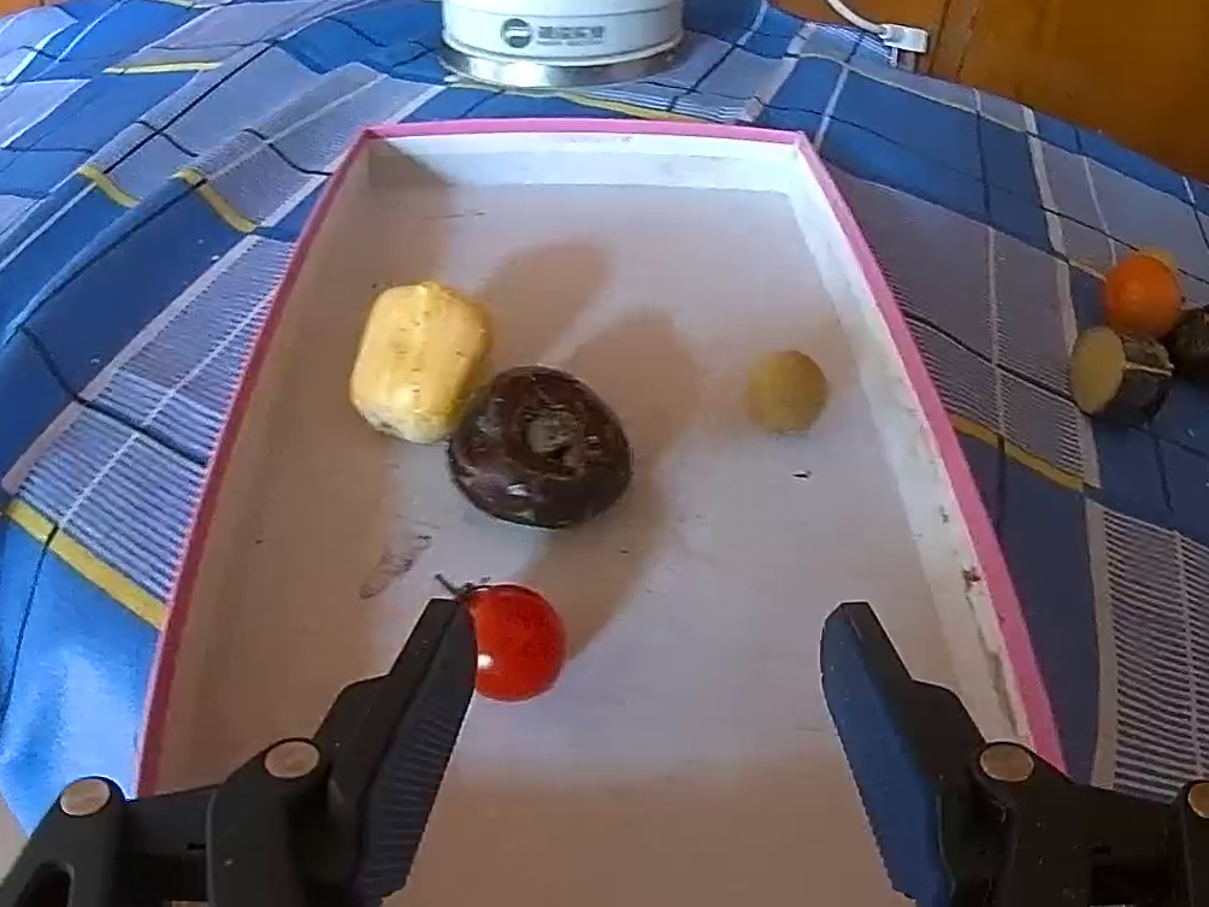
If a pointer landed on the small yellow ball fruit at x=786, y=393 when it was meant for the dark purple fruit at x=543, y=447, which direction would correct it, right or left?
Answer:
left
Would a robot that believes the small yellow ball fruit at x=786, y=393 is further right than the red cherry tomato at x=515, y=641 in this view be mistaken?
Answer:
no
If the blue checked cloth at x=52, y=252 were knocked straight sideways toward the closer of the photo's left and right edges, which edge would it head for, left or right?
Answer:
left
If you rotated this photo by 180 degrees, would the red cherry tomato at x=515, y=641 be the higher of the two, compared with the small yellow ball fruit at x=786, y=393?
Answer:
yes
